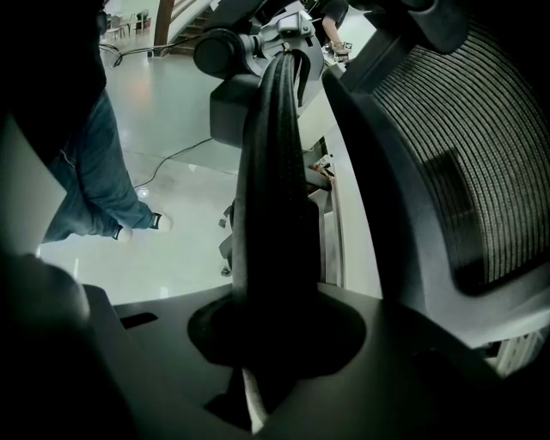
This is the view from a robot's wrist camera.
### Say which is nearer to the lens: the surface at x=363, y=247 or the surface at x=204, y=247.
the surface at x=363, y=247

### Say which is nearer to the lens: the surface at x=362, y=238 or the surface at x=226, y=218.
the surface at x=362, y=238

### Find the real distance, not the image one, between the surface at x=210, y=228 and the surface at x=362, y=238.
101.1 centimetres

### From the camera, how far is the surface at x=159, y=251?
71.8 centimetres

